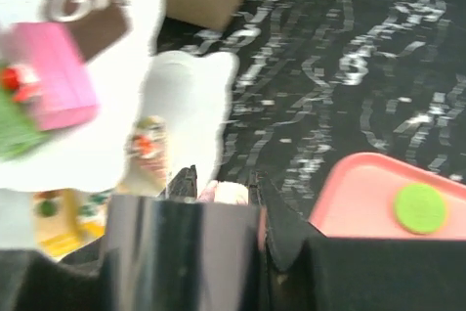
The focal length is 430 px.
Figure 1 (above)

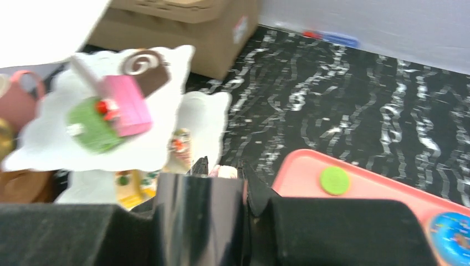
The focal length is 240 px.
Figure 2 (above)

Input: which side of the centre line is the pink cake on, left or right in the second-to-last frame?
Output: Left
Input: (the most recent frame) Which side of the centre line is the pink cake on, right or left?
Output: Left
